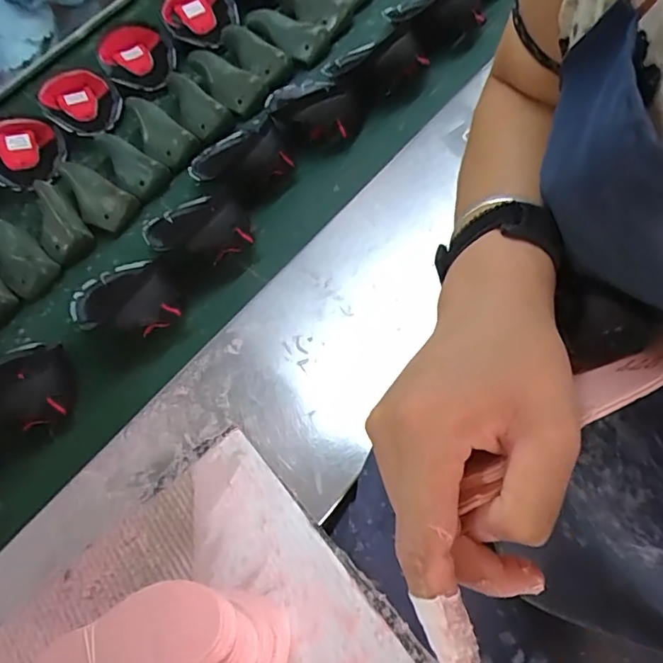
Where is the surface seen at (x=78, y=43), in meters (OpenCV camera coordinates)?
(-0.535, -0.608, 1.117)

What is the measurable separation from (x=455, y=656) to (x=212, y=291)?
0.559 meters

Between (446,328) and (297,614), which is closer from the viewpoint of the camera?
(446,328)

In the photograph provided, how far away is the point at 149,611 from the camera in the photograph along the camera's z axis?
1.306ft

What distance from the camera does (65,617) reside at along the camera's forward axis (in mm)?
495

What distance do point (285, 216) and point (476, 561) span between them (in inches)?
24.12

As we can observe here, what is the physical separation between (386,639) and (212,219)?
1.656 ft

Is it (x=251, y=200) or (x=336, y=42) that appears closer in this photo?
(x=251, y=200)

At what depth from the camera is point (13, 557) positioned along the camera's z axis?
54.5cm

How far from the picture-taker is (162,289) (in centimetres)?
65.6

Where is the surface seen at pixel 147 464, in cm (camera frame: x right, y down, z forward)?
(-19.6, 14.1, 56.3)

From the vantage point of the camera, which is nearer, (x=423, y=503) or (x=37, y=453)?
(x=423, y=503)

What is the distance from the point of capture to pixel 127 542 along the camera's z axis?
51.8 cm

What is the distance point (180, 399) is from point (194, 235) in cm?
21.2

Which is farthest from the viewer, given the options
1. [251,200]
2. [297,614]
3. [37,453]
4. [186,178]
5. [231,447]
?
[186,178]

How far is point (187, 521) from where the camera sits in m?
0.513

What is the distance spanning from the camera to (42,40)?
42.57 inches

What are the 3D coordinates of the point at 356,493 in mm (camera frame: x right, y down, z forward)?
(23, 150, 491)

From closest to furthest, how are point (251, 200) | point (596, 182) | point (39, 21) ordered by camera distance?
point (596, 182) → point (251, 200) → point (39, 21)

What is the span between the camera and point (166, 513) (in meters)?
0.523

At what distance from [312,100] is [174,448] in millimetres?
510

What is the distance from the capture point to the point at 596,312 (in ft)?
0.824

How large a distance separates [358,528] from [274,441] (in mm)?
122
